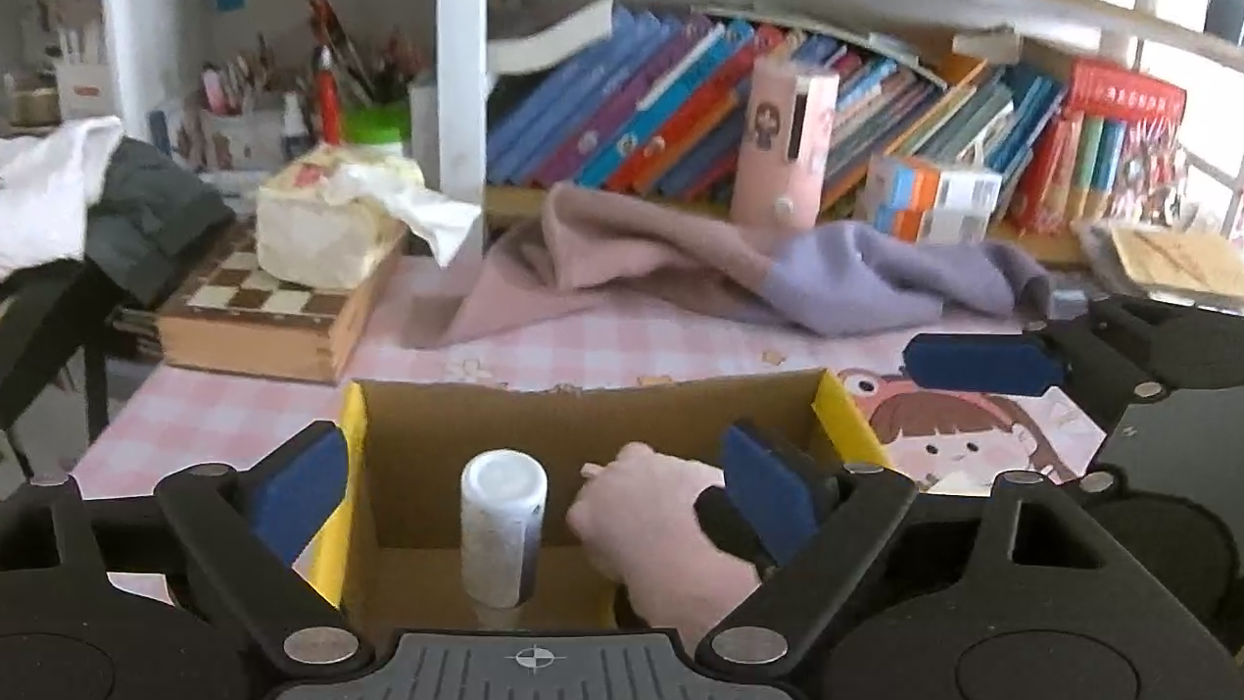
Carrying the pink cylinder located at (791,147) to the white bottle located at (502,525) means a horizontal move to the left in the frame.
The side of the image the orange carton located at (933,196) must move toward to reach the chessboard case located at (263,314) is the left.
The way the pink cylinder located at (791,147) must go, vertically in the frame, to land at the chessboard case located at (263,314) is down.
